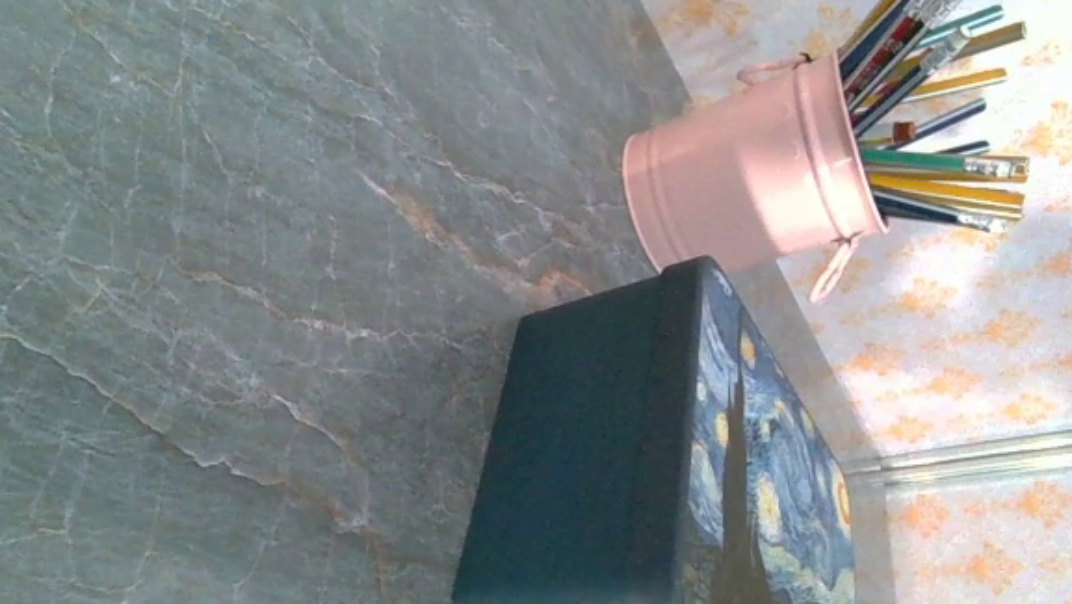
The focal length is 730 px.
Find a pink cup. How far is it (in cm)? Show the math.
Location: (747, 181)
Edge pixels: (635, 229), (862, 162)
Span in pixels = √((862 - 635)² + (229 - 162)²) = 237 px
Physical span ≈ 11.4 cm
Distance from the camera = focal length · physical span / span in pixels = 730 · 11.4 / 237 = 35.1 cm
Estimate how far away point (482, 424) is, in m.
0.245
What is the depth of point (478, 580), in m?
0.213
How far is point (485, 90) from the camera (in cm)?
29.1
